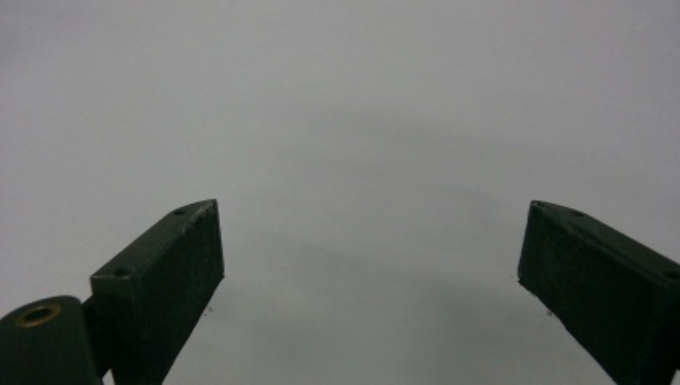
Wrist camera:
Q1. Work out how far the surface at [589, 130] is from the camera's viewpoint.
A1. 6.1 in

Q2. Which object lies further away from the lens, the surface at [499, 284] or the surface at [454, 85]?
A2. the surface at [454, 85]

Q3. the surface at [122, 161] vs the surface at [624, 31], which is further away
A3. the surface at [624, 31]

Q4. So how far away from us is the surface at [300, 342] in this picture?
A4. 4.3 in

